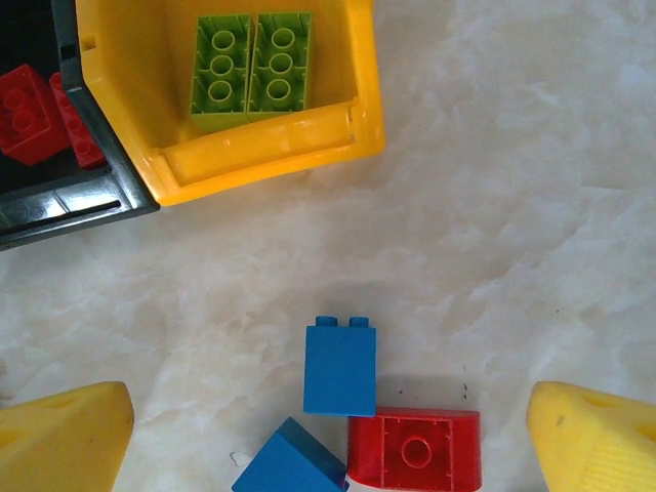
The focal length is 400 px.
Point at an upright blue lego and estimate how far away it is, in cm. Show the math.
Location: (339, 369)
Endpoints: (340, 326), (340, 415)
Size in the image = 415 - 326 = 89 px
Real size ~ 3.9 cm
Depth = focal length * real size / size in the image = 400 * 3.9 / 89 = 17.5 cm
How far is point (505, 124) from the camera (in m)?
0.228
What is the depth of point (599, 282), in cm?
20.6
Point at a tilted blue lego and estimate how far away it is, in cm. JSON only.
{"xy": [292, 463], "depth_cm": 17.4}
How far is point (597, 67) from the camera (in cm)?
22.9
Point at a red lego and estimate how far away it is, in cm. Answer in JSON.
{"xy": [415, 451], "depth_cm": 18.1}
